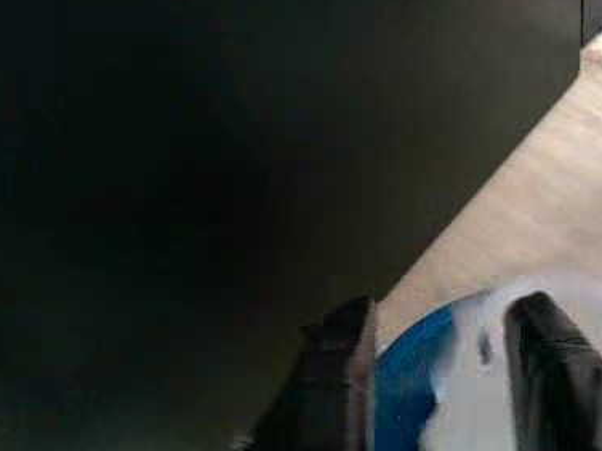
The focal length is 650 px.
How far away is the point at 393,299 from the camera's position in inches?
29.72

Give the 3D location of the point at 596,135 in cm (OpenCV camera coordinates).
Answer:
(35.6, -11.0, 75.5)

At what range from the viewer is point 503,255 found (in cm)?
73.9

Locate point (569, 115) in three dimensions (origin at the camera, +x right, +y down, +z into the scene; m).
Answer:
(0.331, -0.136, 0.779)

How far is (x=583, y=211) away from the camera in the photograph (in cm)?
72.3

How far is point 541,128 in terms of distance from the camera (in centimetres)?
78.5

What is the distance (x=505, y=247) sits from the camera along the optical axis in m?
0.74

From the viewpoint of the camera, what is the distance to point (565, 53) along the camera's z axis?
74.0 centimetres

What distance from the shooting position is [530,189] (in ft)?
2.49

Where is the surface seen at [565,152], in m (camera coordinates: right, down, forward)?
(0.320, -0.089, 0.760)

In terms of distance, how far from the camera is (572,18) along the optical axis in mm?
705

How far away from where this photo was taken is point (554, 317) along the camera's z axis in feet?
0.31
